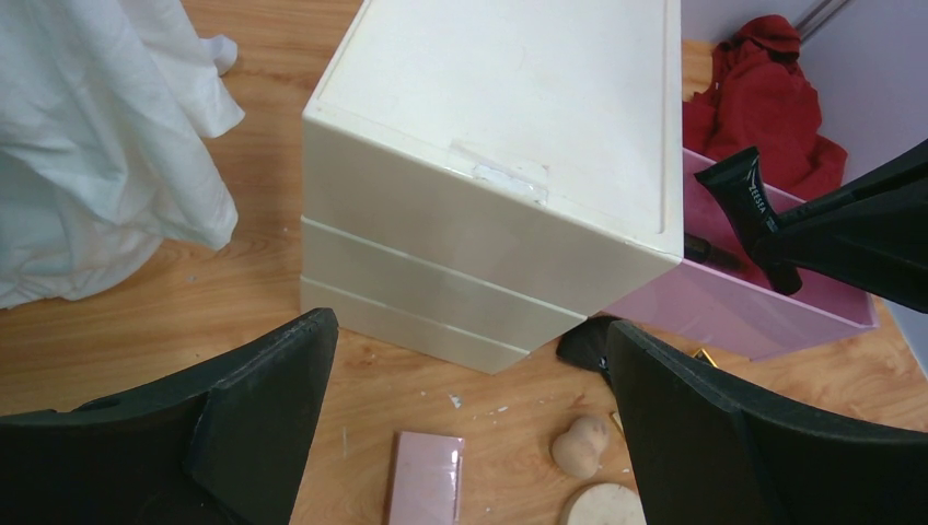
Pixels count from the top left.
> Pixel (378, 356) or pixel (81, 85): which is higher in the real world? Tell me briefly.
It's pixel (81, 85).
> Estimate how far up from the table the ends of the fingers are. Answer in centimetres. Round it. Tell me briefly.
The drop is 25 cm.
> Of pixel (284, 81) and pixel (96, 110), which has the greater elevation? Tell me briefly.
It's pixel (96, 110).
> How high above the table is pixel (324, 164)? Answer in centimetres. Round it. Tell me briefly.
Its height is 22 cm.
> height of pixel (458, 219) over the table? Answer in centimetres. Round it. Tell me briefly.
It's 21 cm up.
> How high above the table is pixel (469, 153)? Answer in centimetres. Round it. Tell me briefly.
It's 24 cm up.
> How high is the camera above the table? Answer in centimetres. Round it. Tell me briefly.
It's 39 cm up.
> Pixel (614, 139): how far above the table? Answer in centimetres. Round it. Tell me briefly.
Its height is 24 cm.
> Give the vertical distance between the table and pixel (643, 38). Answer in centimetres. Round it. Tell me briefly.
It's 24 cm up.
